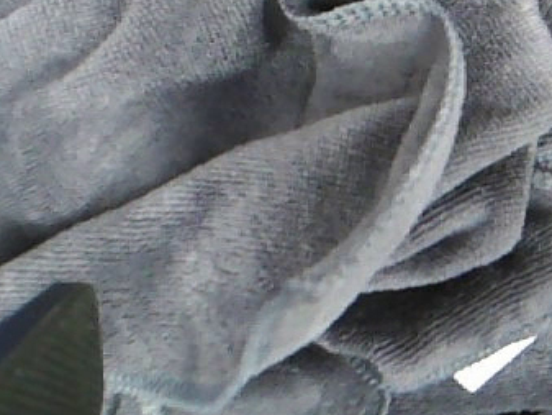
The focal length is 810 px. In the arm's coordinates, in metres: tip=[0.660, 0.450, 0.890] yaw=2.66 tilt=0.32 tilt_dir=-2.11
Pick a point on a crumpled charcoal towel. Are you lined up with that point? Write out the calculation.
Crumpled charcoal towel: at (308, 130)
Going straight down, the gripper lands at: (330, 300)
Offset right in the picture ≈ -0.005 m
Offset up in the picture ≈ 0.028 m
Picture right, in the arm's axes = (cos(yaw), sin(yaw)) = (cos(2.66), sin(2.66)) = (-0.886, 0.463)
Picture up, in the arm's axes = (-sin(yaw), cos(yaw)) = (-0.463, -0.886)
Move = offset right × picture right + offset up × picture up = -0.005 × (-0.886, 0.463) + 0.028 × (-0.463, -0.886) = (-0.009, -0.027) m
New position = tip + move = (0.660, 0.450) + (-0.009, -0.027) = (0.651, 0.423) m
Length of the move = √((-0.009)² + (-0.027)²) = 0.028 m
Lined up (within 0.02 m)? 0.028 ≥ 0.02, so no
